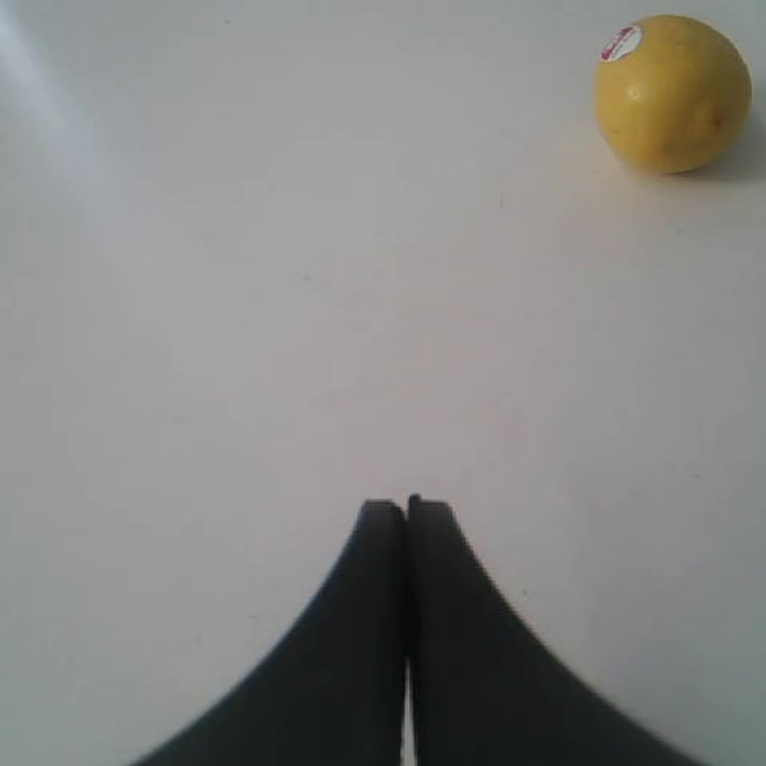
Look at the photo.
(1) left or right: which way must the red-and-white sticker be moved to line up with the gripper?
[A] left [B] right
Solution: A
(2) Should the lemon be moved right or left so that it lands in the horizontal middle of the photo?
[A] right [B] left
Solution: B
